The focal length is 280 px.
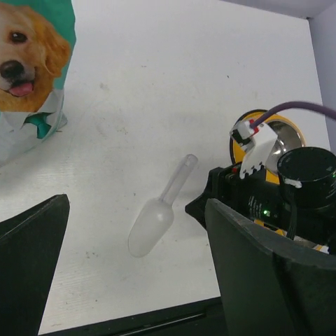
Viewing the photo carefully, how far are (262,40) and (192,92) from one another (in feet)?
0.915

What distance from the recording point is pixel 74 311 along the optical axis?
0.456 meters

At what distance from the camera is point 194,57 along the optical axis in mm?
644

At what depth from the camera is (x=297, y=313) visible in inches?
2.46

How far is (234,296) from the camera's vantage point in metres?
0.100

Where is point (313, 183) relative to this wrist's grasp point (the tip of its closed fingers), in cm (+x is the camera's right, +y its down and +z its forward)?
(16.3, -0.3, 13.7)

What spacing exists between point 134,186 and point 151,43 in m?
0.317

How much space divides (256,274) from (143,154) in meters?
0.482

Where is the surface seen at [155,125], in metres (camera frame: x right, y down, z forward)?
(-0.026, -0.088, 0.576)

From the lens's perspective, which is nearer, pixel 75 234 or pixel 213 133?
pixel 75 234

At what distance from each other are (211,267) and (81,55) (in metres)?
0.505

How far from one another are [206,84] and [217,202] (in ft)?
1.817

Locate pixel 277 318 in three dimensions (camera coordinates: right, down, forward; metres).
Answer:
(0.027, 0.038, 0.071)

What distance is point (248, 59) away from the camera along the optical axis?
712mm

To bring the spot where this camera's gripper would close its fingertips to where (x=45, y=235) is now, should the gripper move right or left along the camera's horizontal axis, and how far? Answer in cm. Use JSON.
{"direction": "left", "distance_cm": 3.5}

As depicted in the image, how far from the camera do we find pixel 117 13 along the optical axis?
1.904 ft

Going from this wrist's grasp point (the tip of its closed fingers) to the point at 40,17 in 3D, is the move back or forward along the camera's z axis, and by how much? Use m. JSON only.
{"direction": "forward", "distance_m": 0.068}

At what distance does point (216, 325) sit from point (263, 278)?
57.5 cm

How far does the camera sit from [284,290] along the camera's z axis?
66 mm

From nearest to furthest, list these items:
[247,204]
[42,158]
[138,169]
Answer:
1. [247,204]
2. [42,158]
3. [138,169]

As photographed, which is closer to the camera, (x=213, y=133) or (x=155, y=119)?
(x=155, y=119)

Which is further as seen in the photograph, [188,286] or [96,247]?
[188,286]

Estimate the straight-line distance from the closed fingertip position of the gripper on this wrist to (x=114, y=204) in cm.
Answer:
37.9

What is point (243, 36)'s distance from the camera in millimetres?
718

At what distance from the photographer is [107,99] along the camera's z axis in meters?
0.542

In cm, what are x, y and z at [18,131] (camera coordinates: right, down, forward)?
(-17.3, -4.3, 30.5)

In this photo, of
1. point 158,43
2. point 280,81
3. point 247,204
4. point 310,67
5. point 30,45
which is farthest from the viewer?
point 310,67
